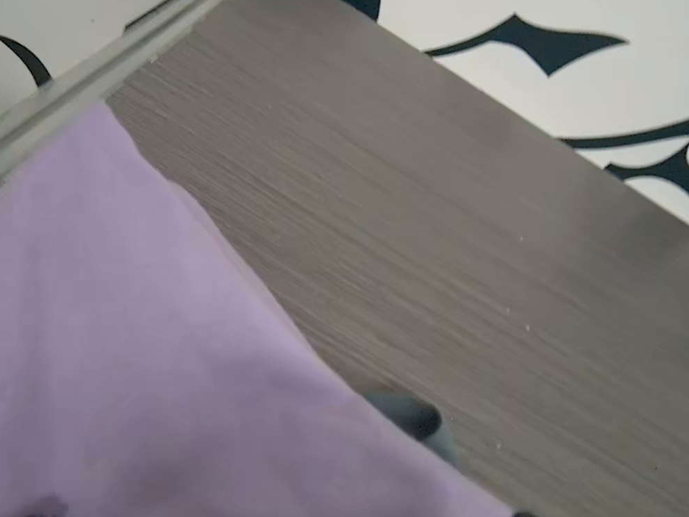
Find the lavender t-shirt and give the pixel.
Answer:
(96, 386)

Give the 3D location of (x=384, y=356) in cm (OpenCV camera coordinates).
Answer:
(1.9, 4.7, 24.4)

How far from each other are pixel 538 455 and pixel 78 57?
1.279ft

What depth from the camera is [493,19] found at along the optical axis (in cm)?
45.9

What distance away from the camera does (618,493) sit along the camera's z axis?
0.863 feet

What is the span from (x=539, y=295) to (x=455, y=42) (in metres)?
0.263

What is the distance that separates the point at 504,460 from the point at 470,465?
0.022 metres

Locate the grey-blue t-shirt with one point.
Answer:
(411, 417)

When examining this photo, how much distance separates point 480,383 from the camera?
0.864 feet

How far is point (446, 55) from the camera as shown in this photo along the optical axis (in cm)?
48.7

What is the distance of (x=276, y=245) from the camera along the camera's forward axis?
25.3cm

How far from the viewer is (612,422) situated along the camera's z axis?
0.292m

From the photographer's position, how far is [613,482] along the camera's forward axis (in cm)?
26.6

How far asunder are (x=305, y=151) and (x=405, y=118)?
0.109 m

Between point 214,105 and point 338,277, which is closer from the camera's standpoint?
point 338,277

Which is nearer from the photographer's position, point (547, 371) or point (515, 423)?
point (515, 423)

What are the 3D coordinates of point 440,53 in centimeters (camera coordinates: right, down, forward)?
(8.9, -18.7, 48.7)

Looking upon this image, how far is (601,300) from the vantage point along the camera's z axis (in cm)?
35.7

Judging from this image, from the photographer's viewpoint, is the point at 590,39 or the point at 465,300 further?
the point at 590,39
